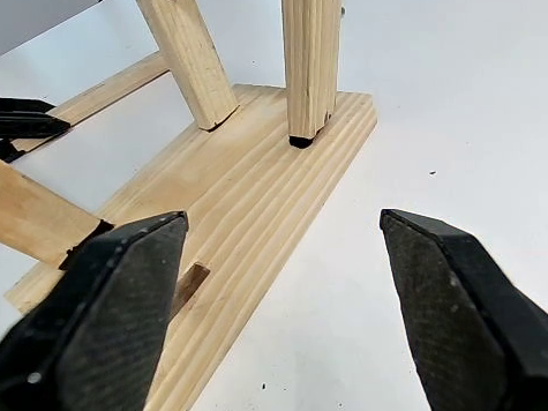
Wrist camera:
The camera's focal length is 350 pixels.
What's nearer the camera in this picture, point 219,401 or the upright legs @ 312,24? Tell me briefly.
Point 219,401, by the look of it.
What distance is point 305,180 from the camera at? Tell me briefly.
226 millimetres from the camera.
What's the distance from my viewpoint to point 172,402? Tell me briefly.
158 millimetres.
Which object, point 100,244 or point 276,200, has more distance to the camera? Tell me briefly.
point 276,200
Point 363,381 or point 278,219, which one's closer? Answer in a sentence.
It's point 363,381.
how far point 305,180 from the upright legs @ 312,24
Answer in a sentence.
They're about 89 millimetres apart.
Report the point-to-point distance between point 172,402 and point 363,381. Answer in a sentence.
My estimate is 86 millimetres.
